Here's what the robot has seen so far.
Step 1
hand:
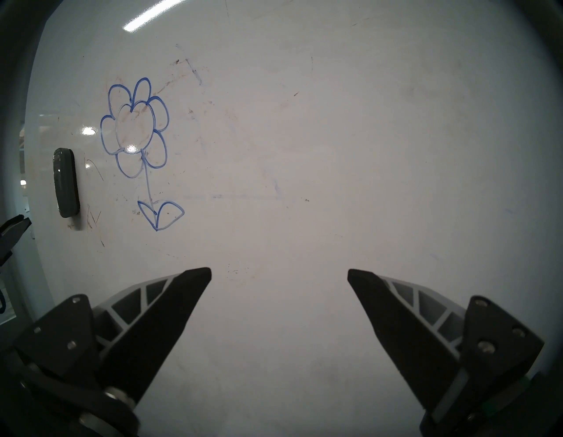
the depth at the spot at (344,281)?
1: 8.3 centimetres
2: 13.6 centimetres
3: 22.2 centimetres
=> 3
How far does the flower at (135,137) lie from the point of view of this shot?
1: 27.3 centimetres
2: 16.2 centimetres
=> 1
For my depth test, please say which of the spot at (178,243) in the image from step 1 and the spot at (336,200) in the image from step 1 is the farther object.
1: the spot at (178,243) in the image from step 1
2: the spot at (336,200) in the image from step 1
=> 1
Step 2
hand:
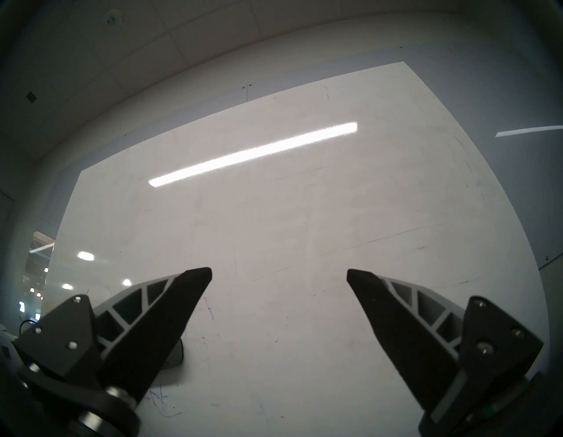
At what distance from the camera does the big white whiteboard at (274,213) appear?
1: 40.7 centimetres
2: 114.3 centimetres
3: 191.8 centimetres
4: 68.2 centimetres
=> 1
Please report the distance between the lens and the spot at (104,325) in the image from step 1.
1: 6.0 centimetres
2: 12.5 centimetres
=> 1
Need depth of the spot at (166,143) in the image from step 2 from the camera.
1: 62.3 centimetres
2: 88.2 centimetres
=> 1
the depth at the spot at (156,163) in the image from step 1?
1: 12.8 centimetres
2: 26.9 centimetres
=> 2
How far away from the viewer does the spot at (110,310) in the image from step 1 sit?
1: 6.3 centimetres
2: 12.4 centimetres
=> 1
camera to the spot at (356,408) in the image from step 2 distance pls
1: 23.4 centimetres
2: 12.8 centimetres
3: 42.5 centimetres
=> 1
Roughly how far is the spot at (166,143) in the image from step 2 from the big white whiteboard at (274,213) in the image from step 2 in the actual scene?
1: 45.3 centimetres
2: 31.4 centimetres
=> 1
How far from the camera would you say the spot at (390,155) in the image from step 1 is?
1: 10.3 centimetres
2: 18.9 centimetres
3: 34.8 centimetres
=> 2
